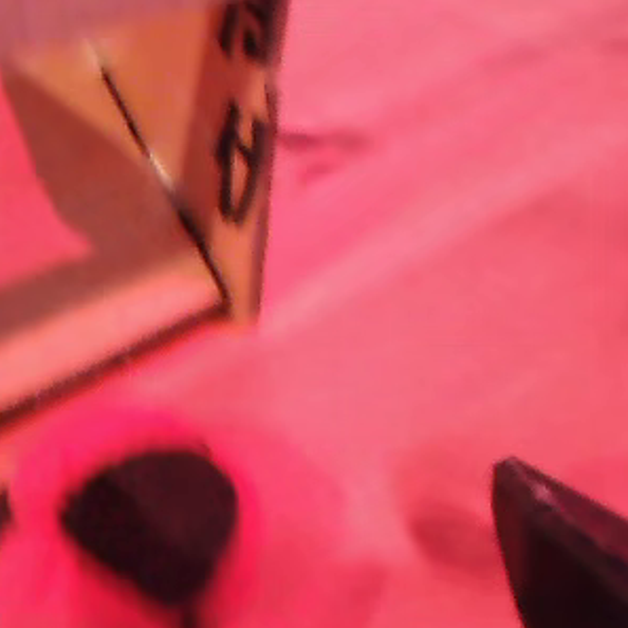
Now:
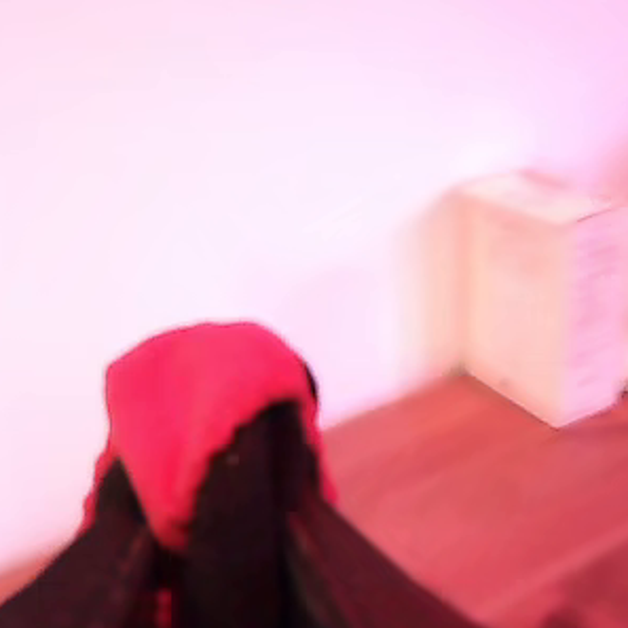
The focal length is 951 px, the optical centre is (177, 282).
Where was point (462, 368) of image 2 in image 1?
out of view
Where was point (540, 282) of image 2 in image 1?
out of view
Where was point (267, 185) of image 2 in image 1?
out of view
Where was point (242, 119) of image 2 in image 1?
out of view
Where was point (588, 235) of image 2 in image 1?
out of view
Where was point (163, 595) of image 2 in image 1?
on the gripper
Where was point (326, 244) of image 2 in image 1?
out of view
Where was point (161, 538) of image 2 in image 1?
on the gripper
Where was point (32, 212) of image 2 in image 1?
out of view
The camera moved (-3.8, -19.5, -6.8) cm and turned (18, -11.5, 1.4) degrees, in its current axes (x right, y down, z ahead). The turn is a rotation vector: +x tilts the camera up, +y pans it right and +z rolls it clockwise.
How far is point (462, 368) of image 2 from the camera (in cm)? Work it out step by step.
Same point in image 1: out of view, so can't triangulate
Estimated depth ~ 68.7 cm
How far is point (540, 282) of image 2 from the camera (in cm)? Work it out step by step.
Same point in image 1: out of view, so can't triangulate
Estimated depth ~ 60.1 cm
